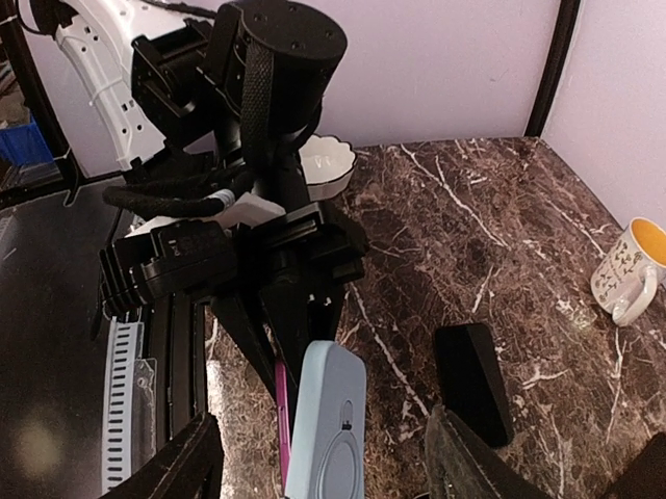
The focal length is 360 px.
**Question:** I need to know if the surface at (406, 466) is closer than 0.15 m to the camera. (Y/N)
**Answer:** N

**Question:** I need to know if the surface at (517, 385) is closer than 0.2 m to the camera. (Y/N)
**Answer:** N

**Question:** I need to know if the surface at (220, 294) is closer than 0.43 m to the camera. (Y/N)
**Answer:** Y

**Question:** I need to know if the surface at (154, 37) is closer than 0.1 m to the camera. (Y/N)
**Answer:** N

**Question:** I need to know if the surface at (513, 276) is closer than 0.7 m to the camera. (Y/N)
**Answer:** Y

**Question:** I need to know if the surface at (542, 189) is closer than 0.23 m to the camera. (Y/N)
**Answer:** N

